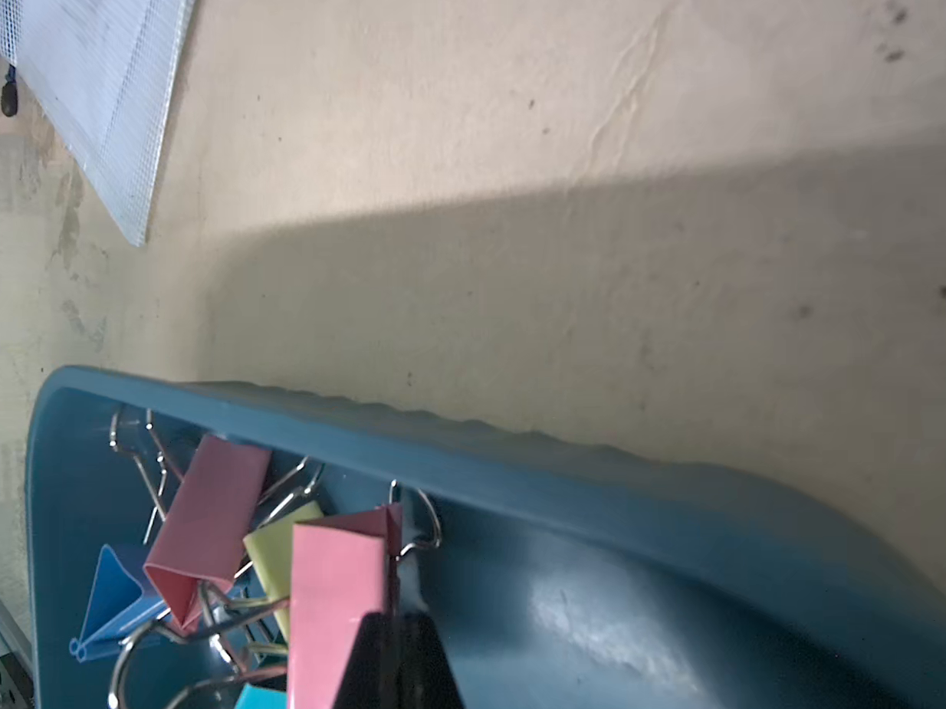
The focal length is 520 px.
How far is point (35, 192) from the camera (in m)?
0.364
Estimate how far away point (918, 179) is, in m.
0.082
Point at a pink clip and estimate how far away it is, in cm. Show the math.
Pixel: (198, 552)
Endpoints: (168, 514), (243, 549)
Apparent size = √((243 - 168)² + (549 - 514)²) = 83 px
True size ≈ 2.5 cm
Distance from the camera = focal length · true size / apparent size = 520 · 2.5 / 83 = 15.7 cm
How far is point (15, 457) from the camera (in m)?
0.424
